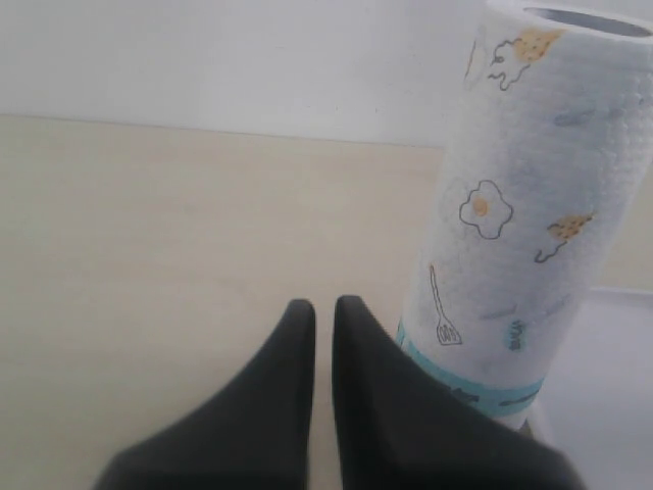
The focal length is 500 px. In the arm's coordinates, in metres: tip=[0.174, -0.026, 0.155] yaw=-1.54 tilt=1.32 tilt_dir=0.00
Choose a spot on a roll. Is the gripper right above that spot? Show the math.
Roll: pixel (520, 225)
Spot straight below the gripper: below the image
Offset right in the image ~ 0.079 m
Offset up in the image ~ 0.085 m
Image right, in the arm's axes = (cos(yaw), sin(yaw)) = (cos(-1.54), sin(-1.54)) = (0.031, -1.000)
Image up, in the arm's axes = (-sin(yaw), cos(yaw)) = (1.000, 0.031)
Move = offset right * image right + offset up * image up = 0.079 * (0.031, -1.000) + 0.085 * (1.000, 0.031) = (0.087, -0.076) m
Goal = tip + move = (0.174, -0.026) + (0.087, -0.076) = (0.261, -0.102) m
Distance to move = sqrt(0.087**2 + (-0.076)**2) = 0.116 m
Lined up (within 0.02 m)? 0.116 >= 0.02, so no
